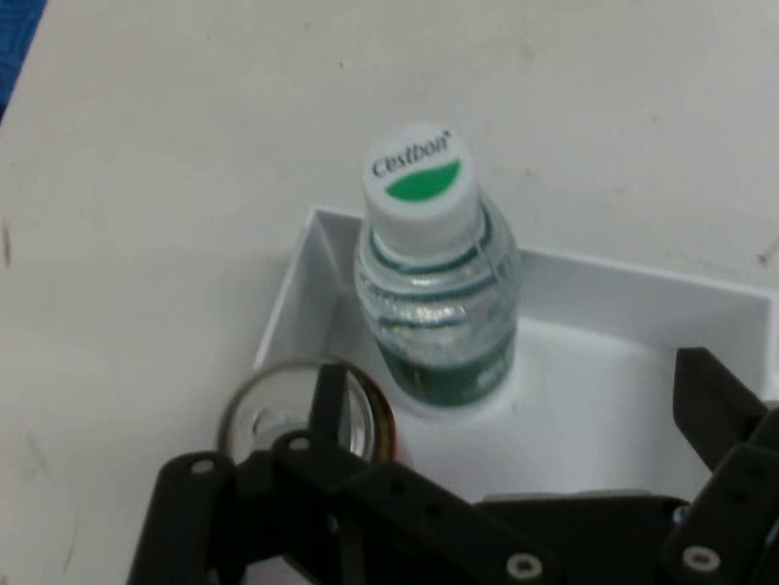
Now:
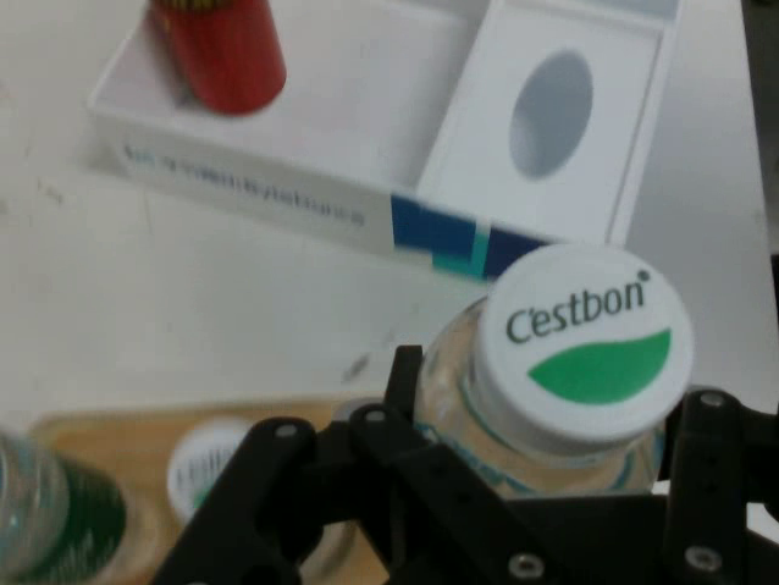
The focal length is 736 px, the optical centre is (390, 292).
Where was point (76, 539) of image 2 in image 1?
out of view
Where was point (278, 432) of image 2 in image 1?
on the gripper
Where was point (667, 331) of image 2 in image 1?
moved
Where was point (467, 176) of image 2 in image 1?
out of view
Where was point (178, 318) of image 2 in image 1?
out of view
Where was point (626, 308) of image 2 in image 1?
moved
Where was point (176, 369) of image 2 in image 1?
out of view
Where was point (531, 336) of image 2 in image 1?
moved
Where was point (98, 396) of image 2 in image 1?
out of view
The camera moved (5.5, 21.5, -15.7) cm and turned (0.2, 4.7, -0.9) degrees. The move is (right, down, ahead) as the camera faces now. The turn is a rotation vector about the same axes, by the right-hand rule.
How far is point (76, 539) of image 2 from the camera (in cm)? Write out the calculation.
Match in image 1: out of view, so can't triangulate
Depth by eye: about 29.4 cm
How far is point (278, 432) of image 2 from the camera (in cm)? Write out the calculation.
Match in image 1: it moves with the camera, so can't triangulate
Depth by eye: about 14.0 cm
